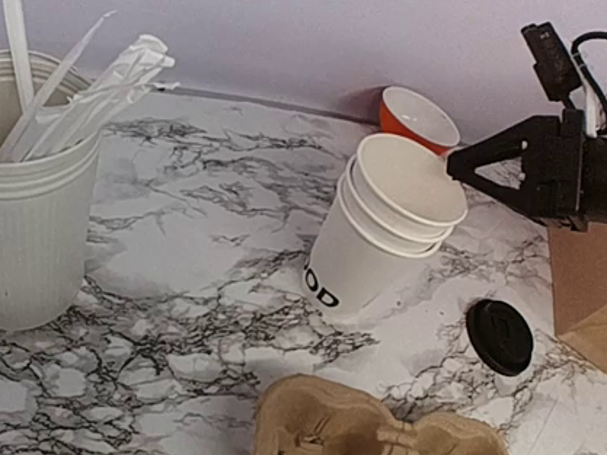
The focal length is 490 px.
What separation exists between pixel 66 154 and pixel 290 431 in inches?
9.23

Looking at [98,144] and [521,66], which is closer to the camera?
[98,144]

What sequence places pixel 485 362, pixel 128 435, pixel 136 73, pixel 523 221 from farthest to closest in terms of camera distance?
pixel 523 221, pixel 485 362, pixel 128 435, pixel 136 73

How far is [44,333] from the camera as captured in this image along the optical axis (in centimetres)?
29.9

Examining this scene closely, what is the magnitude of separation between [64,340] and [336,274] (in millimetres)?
207

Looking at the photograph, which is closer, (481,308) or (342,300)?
(342,300)

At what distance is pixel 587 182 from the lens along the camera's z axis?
0.883 feet

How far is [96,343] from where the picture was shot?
31.2 centimetres

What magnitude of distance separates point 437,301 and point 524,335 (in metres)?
0.110

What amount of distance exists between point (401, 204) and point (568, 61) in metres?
0.155

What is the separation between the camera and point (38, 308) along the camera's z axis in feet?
0.937

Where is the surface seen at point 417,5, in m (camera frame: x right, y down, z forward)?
(0.145, -0.281, 0.570)

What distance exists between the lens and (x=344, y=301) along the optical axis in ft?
1.300

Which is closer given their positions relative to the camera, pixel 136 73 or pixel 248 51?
pixel 136 73

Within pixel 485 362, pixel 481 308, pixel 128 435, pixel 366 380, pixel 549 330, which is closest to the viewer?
pixel 128 435

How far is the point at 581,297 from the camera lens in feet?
1.772

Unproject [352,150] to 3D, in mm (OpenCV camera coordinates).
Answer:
(62, -96, 605)

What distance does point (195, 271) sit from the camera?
0.389m

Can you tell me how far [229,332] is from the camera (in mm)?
363

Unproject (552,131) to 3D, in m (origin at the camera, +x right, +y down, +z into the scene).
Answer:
(0.154, -0.062, 0.276)

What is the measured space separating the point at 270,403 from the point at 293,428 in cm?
4.7

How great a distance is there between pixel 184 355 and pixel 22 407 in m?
0.121

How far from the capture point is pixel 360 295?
0.384 meters
